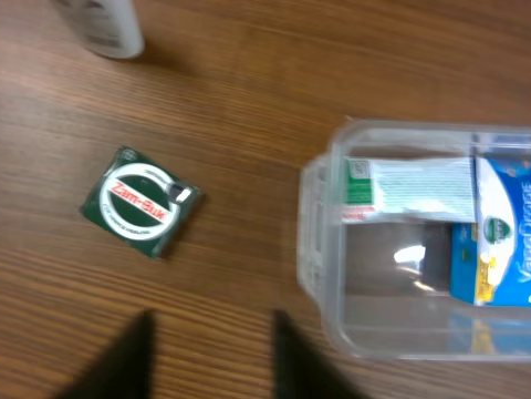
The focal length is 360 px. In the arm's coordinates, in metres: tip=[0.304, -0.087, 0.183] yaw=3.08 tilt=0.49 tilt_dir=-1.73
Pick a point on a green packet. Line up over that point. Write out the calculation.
Green packet: at (139, 203)
Where the gripper would land: (202, 249)
Gap right in the image ≈ -0.046 m
Gap up in the image ≈ 0.036 m
Image right, in the arm's axes = (cos(yaw), sin(yaw)) = (cos(3.08), sin(3.08)) = (-0.998, 0.062)
Image up, in the arm's axes = (-sin(yaw), cos(yaw)) = (-0.062, -0.998)
Move = gap right · image right + gap up · image up = -0.046 · (-0.998, 0.062) + 0.036 · (-0.062, -0.998) = (0.044, -0.039) m
Goal = tip + move = (0.304, -0.087) + (0.044, -0.039) = (0.348, -0.126) m
Distance to move = √(0.044² + (-0.039)²) = 0.059 m
Lined up to begin with (within 0.02 m)? 0.059 ≥ 0.02, so no
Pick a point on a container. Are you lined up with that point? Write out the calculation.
Container: at (373, 266)
Where the gripper would land: (202, 249)
Gap right in the image ≈ 0.142 m
Gap up in the image ≈ -0.013 m
Image right, in the arm's axes = (cos(yaw), sin(yaw)) = (cos(3.08), sin(3.08)) = (-0.998, 0.062)
Image up, in the arm's axes = (-sin(yaw), cos(yaw)) = (-0.062, -0.998)
Move = gap right · image right + gap up · image up = 0.142 · (-0.998, 0.062) + (-0.013) · (-0.062, -0.998) = (-0.141, 0.022) m
Goal = tip + move = (0.304, -0.087) + (-0.141, 0.022) = (0.163, -0.065) m
Distance to move = √((-0.141)² + 0.022²) = 0.143 m
Lined up (within 0.02 m)? 0.143 ≥ 0.02, so no
